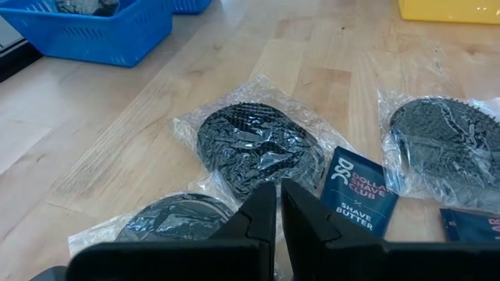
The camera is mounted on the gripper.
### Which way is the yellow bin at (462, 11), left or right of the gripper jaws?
right

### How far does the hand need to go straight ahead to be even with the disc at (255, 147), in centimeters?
7.0

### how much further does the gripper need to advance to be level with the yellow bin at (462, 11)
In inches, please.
8.4

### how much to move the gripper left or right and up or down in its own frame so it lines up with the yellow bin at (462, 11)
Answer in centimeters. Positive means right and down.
22.2, -9.8

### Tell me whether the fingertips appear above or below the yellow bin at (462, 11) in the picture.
below

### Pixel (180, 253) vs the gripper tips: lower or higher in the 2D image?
lower

